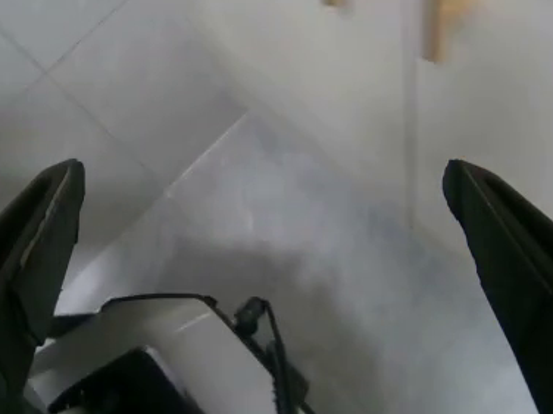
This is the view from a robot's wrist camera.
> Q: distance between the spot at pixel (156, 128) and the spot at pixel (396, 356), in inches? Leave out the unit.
20.5
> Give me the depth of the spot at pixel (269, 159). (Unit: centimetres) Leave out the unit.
93.8
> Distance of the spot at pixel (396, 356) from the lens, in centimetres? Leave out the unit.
74.1
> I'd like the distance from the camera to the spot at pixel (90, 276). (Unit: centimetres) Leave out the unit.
97.1
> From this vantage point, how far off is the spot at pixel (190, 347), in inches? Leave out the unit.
23.3
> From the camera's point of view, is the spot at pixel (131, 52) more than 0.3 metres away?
Yep
